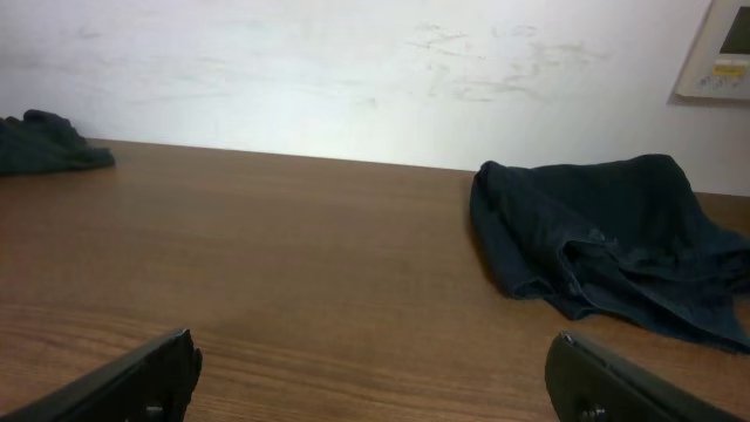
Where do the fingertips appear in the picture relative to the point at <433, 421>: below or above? above
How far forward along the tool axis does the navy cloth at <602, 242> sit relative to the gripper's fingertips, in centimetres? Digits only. 23.9
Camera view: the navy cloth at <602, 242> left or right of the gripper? right
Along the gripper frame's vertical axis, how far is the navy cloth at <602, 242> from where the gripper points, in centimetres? down: 10.3
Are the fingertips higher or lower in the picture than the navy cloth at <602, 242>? lower
